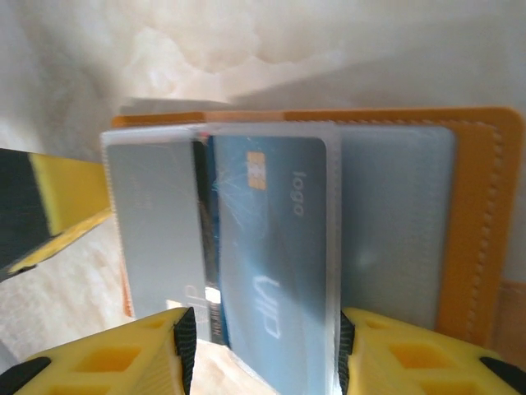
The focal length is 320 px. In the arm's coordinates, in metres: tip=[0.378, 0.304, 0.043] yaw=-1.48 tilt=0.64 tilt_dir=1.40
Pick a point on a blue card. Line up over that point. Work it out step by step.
Blue card: pixel (271, 248)
Spot straight below the gripper: (286, 304)
Offset right in the image ≈ -0.005 m
Offset up in the image ≈ 0.018 m
Image right, in the arm's axes = (cos(yaw), sin(yaw)) = (cos(-1.48), sin(-1.48)) = (0.091, -0.996)
Image up, in the arm's axes = (-sin(yaw), cos(yaw)) = (0.996, 0.091)
Move = offset right · image right + offset up · image up = -0.005 · (0.091, -0.996) + 0.018 · (0.996, 0.091) = (0.017, 0.007) m
New position = tip + move = (0.378, 0.304) + (0.017, 0.007) = (0.395, 0.311) m
Length of the move = √(0.017² + 0.007²) = 0.018 m
Lined up to begin with (within 0.02 m)? 0.018 < 0.02, so yes
